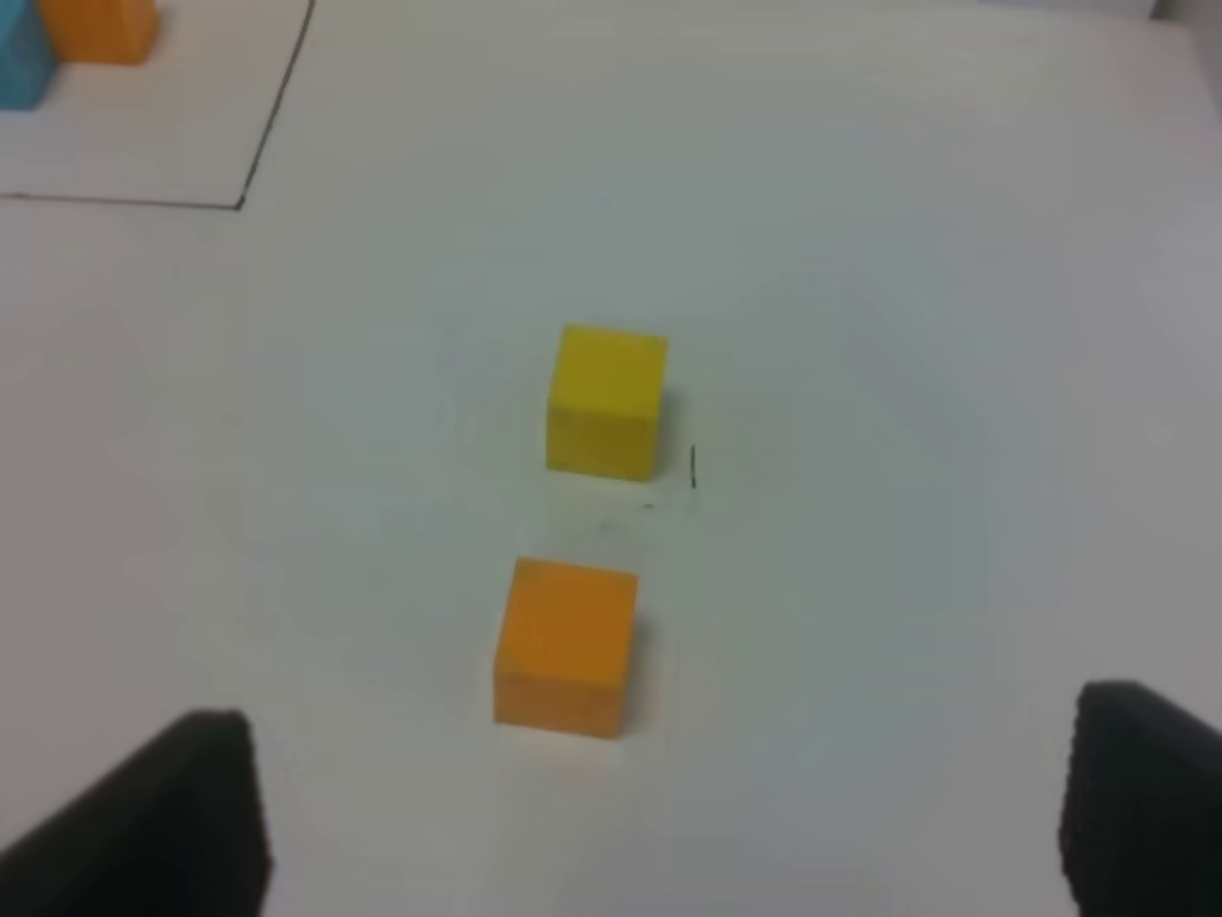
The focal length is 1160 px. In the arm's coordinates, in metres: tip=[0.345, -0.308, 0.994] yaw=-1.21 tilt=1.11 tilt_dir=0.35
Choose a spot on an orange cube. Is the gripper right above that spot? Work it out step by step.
Orange cube: pixel (566, 646)
Going straight down, the gripper lands: below the image
Error right in the image ~ -0.005 m
Error up in the image ~ 0.139 m
Image right, in the arm's axes = (cos(yaw), sin(yaw)) = (cos(-1.21), sin(-1.21)) = (0.353, -0.936)
Image up, in the arm's axes = (-sin(yaw), cos(yaw)) = (0.936, 0.353)
Move = error right * image right + error up * image up = -0.005 * (0.353, -0.936) + 0.139 * (0.936, 0.353) = (0.128, 0.054) m
Goal = tip + move = (0.345, -0.308) + (0.128, 0.054) = (0.473, -0.254) m
Length of the move = sqrt(0.128**2 + 0.054**2) = 0.139 m
Lined up (within 0.02 m)? 0.139 >= 0.02, so no
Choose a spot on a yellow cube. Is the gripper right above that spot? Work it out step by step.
Yellow cube: pixel (608, 402)
Going straight down, the gripper lands: below the image
Error right in the image ~ 0.008 m
Error up in the image ~ 0.237 m
Image right, in the arm's axes = (cos(yaw), sin(yaw)) = (cos(-1.21), sin(-1.21)) = (0.353, -0.936)
Image up, in the arm's axes = (-sin(yaw), cos(yaw)) = (0.936, 0.353)
Move = error right * image right + error up * image up = 0.008 * (0.353, -0.936) + 0.237 * (0.936, 0.353) = (0.225, 0.076) m
Goal = tip + move = (0.345, -0.308) + (0.225, 0.076) = (0.570, -0.232) m
Length of the move = sqrt(0.225**2 + 0.076**2) = 0.237 m
Lined up (within 0.02 m)? 0.237 >= 0.02, so no
